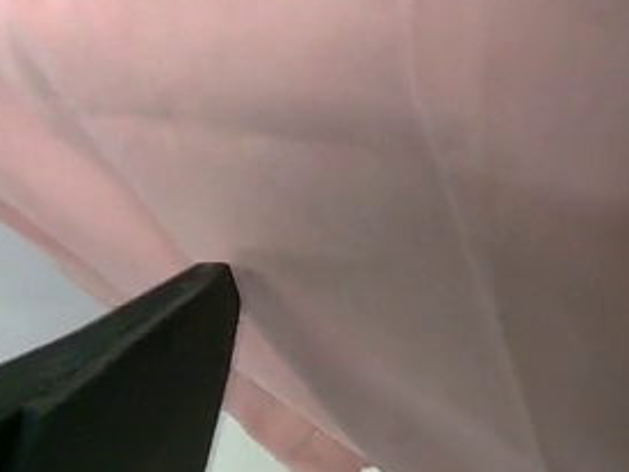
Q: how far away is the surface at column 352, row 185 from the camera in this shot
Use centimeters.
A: approximately 12.8 centimeters
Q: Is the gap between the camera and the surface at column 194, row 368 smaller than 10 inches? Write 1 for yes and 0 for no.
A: 1
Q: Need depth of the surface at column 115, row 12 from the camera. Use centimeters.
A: approximately 15.6 centimeters
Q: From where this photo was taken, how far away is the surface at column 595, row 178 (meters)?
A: approximately 0.099 meters
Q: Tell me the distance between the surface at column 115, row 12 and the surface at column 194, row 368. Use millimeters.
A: approximately 63 millimeters
